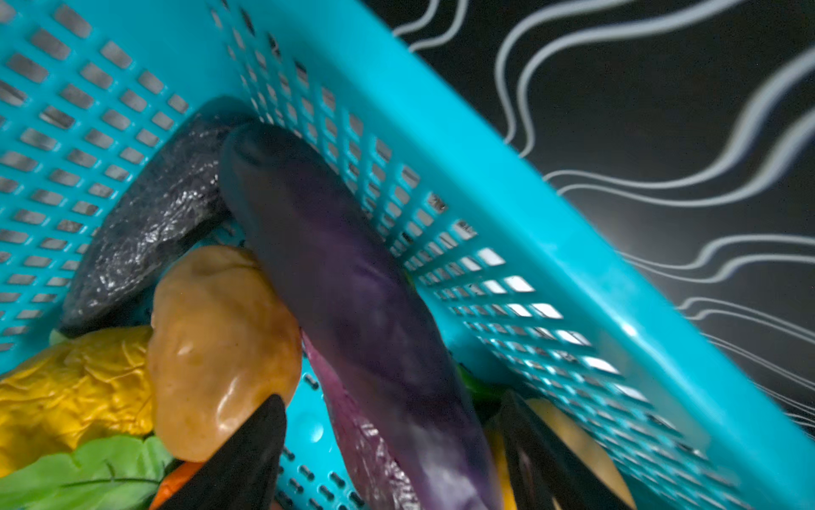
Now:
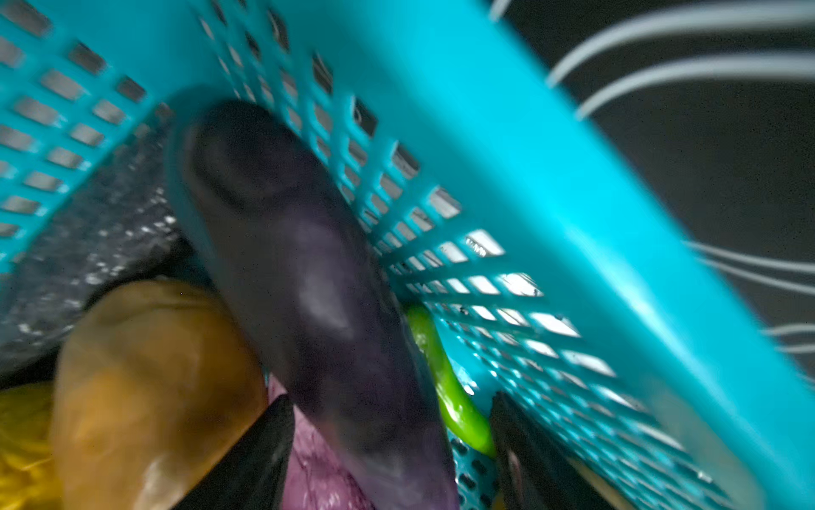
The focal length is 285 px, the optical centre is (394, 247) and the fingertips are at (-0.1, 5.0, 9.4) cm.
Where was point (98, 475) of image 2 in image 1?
[197, 381]
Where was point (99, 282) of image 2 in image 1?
[153, 240]
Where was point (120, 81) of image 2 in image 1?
[170, 96]
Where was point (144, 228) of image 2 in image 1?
[184, 194]
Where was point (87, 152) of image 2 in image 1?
[147, 150]
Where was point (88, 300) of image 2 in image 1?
[145, 256]
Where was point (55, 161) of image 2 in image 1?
[126, 158]
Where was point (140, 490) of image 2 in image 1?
[225, 394]
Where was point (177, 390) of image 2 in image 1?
[257, 326]
